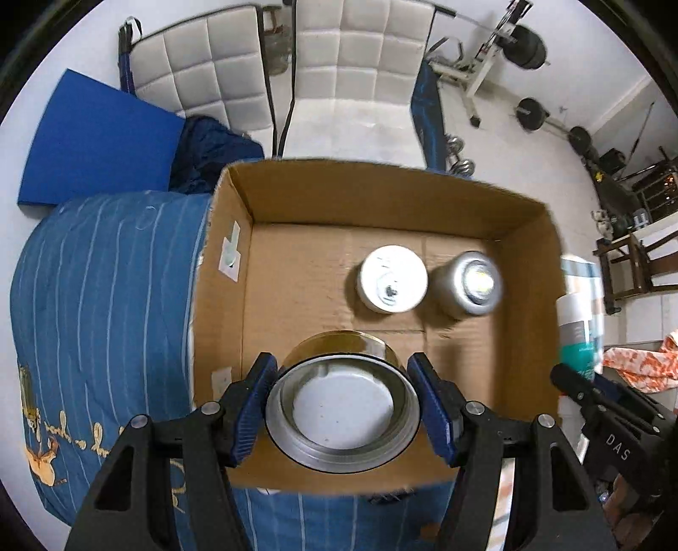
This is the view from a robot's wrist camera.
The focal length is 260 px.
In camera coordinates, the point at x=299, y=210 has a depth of 258 mm.
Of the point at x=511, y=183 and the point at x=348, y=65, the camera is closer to the point at x=348, y=65.
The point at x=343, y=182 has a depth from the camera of 218 mm.
